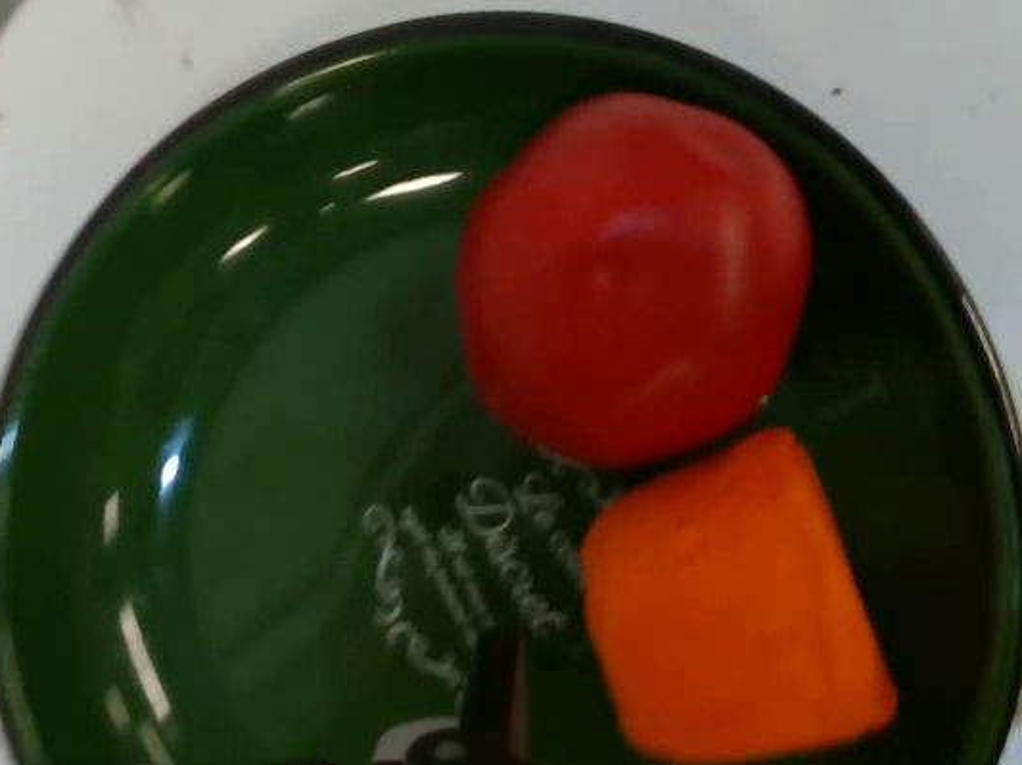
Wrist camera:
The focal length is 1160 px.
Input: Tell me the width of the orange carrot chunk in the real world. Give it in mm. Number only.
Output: 50
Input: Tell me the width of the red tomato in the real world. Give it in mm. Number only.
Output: 64
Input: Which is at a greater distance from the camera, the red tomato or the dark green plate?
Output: dark green plate
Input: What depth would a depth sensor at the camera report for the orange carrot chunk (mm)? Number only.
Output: 209
